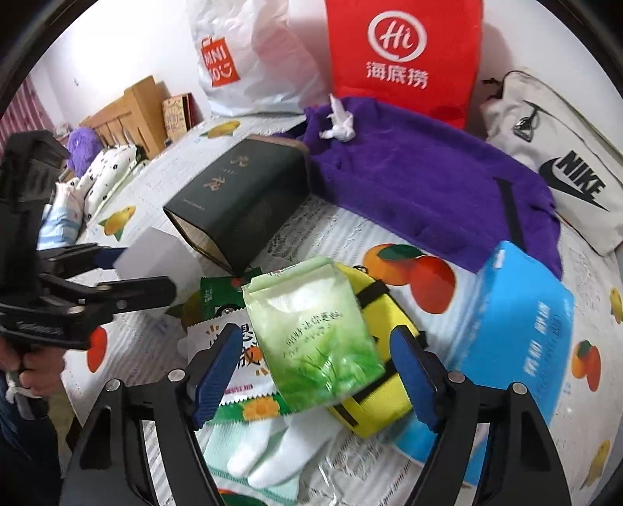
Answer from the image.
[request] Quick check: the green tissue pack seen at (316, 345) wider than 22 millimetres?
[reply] Yes
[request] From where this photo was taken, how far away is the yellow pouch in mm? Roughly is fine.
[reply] 119
